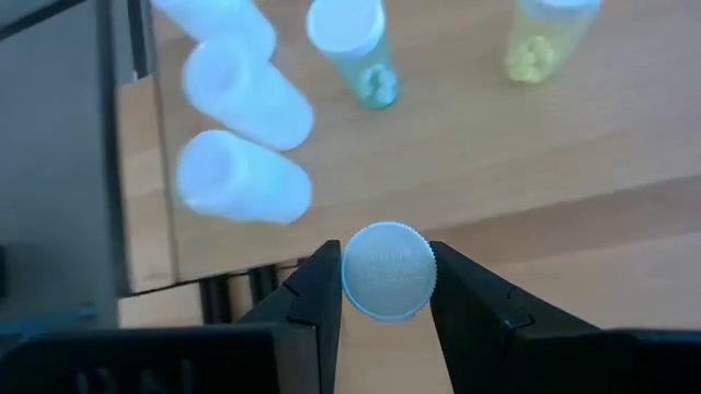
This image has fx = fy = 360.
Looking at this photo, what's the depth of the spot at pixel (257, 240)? 188 mm
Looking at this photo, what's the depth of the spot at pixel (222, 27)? 162 mm
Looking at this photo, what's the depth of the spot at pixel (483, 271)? 82 mm
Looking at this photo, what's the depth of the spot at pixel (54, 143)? 1546 mm
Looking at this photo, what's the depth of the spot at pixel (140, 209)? 388 mm
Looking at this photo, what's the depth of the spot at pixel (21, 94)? 1628 mm
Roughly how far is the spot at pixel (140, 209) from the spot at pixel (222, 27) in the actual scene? 299 mm
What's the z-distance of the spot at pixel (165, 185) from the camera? 209 mm
